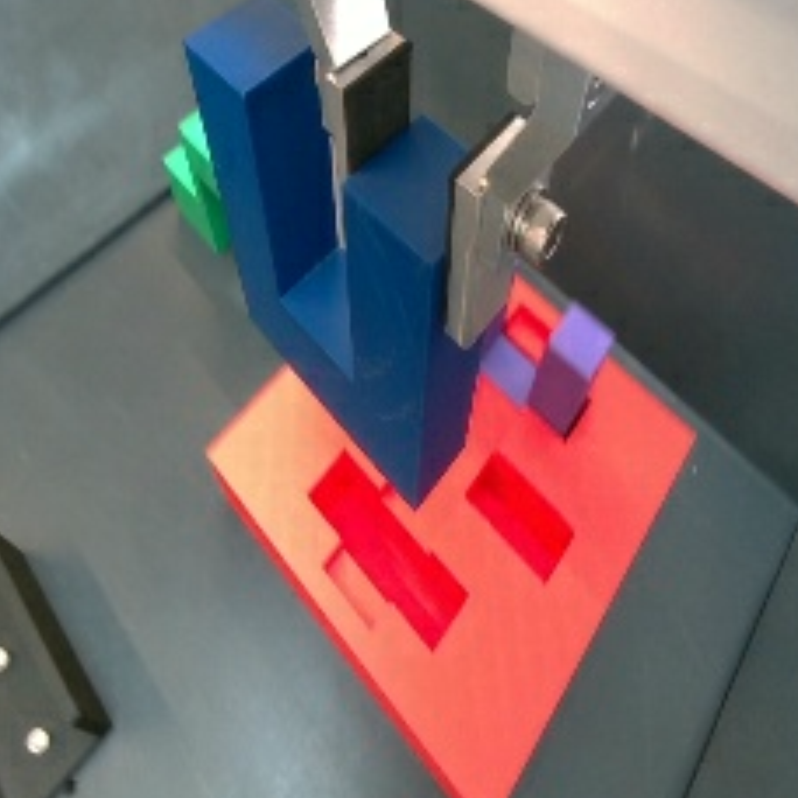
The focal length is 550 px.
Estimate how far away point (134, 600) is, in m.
0.365
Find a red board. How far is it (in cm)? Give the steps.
Pixel: (470, 614)
Edges: (332, 636), (651, 397)
Apparent size = sqrt((651 - 332)^2 + (636 - 397)^2) = 399 px
True size: about 24.3 cm
Depth = focal length * true size / apparent size = 550 * 24.3 / 399 = 33.5 cm
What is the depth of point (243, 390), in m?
0.431
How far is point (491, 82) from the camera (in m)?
0.442
